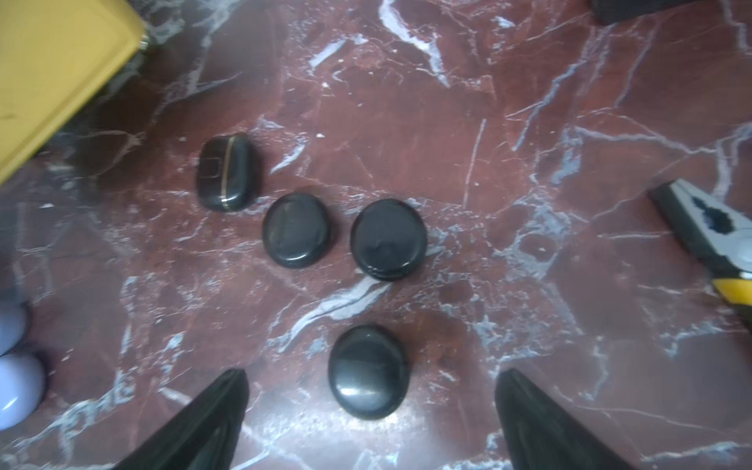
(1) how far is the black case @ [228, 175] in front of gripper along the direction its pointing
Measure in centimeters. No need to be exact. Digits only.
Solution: 12
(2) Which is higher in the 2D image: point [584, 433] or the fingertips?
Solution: the fingertips
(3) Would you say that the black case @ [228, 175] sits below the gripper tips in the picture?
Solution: no
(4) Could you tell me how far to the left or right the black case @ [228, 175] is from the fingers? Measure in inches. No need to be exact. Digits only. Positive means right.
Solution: -4
